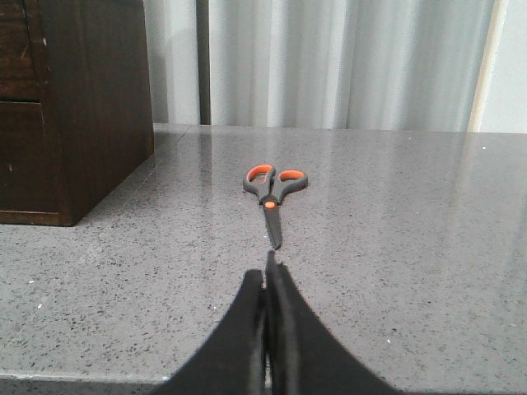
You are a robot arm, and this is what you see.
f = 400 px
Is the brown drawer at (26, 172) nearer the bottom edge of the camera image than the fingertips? no
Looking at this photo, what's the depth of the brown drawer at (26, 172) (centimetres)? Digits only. 35.2
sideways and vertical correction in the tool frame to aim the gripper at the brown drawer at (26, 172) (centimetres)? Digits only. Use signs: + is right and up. [-20.7, -4.0]
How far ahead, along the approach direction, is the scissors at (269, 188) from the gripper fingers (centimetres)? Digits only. 34.1
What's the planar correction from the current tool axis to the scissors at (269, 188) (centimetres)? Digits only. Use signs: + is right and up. [0.4, -9.4]
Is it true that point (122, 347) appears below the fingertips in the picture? yes
